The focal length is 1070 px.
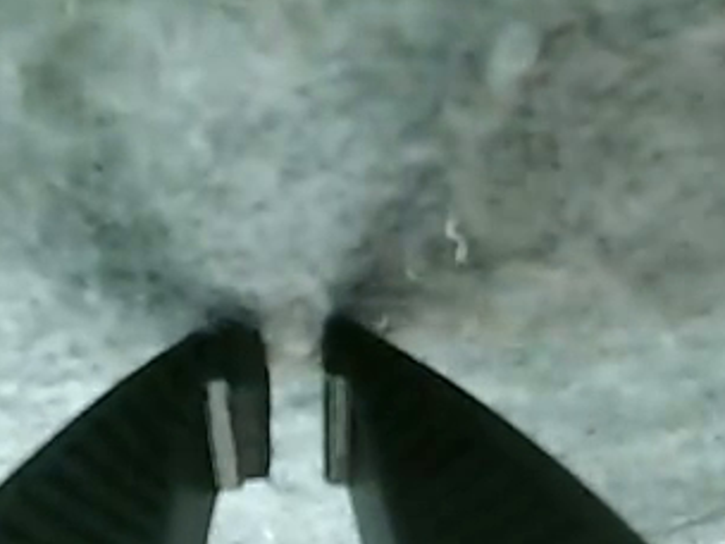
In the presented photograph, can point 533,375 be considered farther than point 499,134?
Yes

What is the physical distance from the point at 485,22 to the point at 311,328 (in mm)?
52

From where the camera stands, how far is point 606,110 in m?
0.111

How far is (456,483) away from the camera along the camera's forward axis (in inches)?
4.17

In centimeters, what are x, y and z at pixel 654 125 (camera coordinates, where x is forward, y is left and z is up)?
(11.4, -3.1, 1.6)

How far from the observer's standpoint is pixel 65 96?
0.099 metres

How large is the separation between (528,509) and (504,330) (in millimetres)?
54

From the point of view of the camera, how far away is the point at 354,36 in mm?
97

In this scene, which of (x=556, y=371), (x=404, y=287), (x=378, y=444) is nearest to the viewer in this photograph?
(x=378, y=444)

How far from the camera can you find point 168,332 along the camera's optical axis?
139 millimetres

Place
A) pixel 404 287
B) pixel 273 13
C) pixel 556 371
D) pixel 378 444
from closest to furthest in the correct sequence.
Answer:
pixel 273 13 → pixel 378 444 → pixel 404 287 → pixel 556 371

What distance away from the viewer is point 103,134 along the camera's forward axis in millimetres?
105

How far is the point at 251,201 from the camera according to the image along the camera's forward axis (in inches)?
4.63

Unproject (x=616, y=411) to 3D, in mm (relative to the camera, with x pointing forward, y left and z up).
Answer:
(186, -43, -24)

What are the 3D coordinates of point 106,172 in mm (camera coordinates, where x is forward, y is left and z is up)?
(110, 26, 10)

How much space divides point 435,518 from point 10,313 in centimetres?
6.0

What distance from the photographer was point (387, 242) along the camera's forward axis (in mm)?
129

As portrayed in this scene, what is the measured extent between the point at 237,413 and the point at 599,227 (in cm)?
4.9

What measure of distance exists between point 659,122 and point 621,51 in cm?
1.4

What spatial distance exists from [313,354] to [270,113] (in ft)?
0.151

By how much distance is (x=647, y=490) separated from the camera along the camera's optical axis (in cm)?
22.8

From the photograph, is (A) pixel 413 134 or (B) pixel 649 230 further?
(B) pixel 649 230
